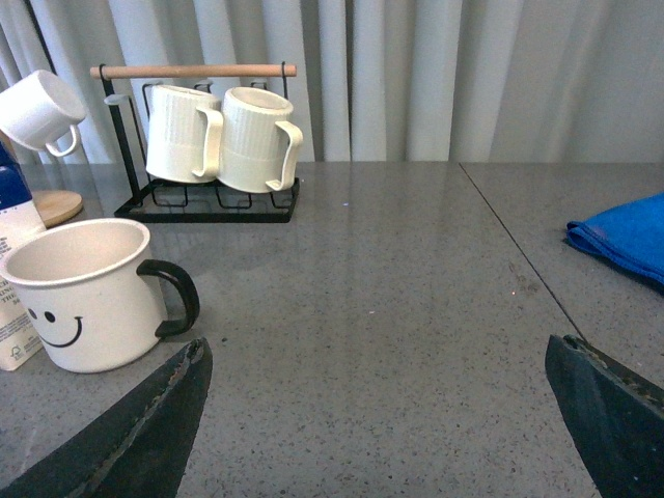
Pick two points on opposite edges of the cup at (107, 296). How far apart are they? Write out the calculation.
Actual size ≈ 12.0 cm
Edge pixels: (66, 225), (141, 355)
Size in the image = √((141 - 66)² + (355 - 225)²) = 150 px
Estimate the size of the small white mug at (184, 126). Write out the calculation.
Actual size ≈ 10.4 cm
Edge pixels: (181, 181), (187, 88)
Size in the image = √((187 - 181)² + (181 - 88)²) = 93 px
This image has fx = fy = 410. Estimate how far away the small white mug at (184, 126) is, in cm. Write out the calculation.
Depth = focal length × actual size / size in the image = 410 × 10.4 / 93 = 45.8 cm
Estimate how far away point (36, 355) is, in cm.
32.7
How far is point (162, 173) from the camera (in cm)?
48.0
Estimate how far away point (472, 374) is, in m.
0.304
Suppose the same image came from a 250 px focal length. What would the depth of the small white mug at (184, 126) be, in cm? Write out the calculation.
Depth = focal length × actual size / size in the image = 250 × 10.4 / 93 = 28.0 cm
